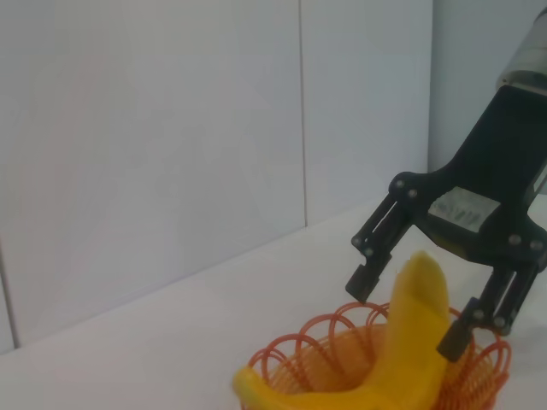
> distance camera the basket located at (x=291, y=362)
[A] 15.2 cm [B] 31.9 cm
[B]
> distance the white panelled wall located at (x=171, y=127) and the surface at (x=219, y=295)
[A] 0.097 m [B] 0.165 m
[B]
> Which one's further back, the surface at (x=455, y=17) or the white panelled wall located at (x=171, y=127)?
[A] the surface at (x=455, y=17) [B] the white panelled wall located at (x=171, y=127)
[A]
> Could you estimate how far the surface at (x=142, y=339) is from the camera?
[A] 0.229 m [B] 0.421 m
[B]
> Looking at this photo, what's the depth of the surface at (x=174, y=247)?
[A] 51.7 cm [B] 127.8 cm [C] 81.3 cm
[A]
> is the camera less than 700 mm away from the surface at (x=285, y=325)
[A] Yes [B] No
[A]
